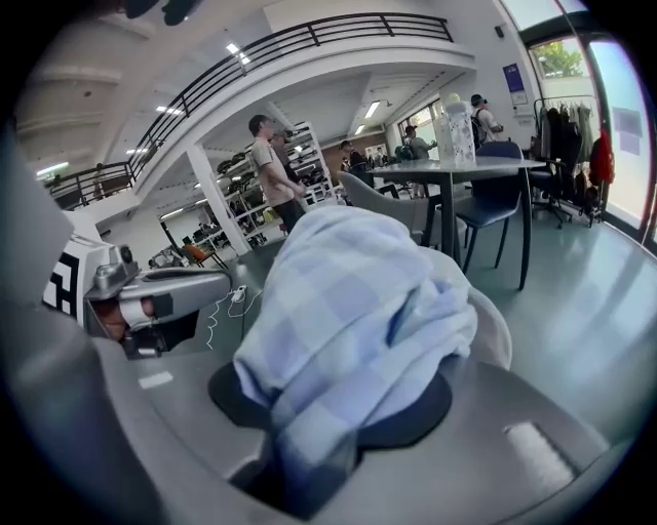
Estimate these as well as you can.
Is the cloth @ (x=350, y=308) more remote from the camera than the spot at (x=352, y=168)? Answer "null" if you can't see it.
No
Report the depth value at the spot at (x=220, y=175). Tell me briefly.
In this image, the depth of the spot at (x=220, y=175) is roughly 2.21 metres.
